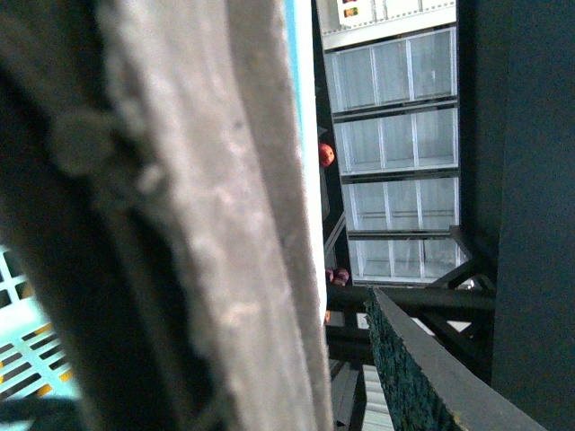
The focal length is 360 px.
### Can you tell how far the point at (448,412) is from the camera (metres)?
0.061

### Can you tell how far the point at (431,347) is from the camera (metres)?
0.077

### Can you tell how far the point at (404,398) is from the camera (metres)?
0.079

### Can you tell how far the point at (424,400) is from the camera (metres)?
0.070

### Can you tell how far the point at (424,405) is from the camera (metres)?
0.070

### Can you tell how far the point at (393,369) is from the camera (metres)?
0.085

